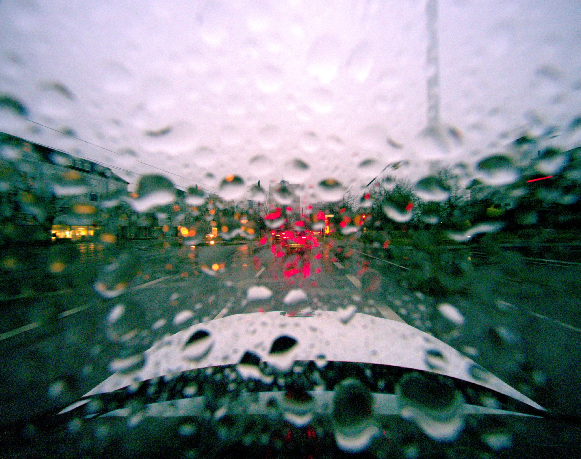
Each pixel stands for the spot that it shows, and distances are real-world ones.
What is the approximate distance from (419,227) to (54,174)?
86.9 metres

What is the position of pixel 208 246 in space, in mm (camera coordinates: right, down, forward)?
(-8233, 1714, 20742)

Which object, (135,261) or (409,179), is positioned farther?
(409,179)

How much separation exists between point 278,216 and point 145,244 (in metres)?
17.9

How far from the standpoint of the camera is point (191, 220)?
29.7m

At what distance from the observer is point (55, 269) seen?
9182mm

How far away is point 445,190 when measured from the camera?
2650 cm

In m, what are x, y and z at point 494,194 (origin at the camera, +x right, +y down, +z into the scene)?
(5.74, -0.96, 6.24)

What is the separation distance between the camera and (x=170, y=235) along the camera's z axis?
78.7 ft

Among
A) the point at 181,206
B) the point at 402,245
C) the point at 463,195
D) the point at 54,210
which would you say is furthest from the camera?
the point at 181,206

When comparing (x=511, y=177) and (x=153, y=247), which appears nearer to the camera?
(x=511, y=177)

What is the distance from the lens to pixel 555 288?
5198mm

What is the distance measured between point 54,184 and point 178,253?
36943 millimetres

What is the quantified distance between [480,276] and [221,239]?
110 feet

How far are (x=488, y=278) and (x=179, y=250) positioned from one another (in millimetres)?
22656

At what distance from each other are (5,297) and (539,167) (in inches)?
545

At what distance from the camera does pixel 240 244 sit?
75.2 feet

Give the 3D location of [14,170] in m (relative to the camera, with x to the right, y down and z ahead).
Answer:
(-42.72, -8.67, 33.12)

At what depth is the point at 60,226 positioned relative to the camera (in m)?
40.6

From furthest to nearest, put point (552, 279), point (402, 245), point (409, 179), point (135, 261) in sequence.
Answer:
point (409, 179) → point (135, 261) → point (402, 245) → point (552, 279)

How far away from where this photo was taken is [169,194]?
2879 inches

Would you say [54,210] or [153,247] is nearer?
[153,247]

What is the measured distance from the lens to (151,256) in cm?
2311
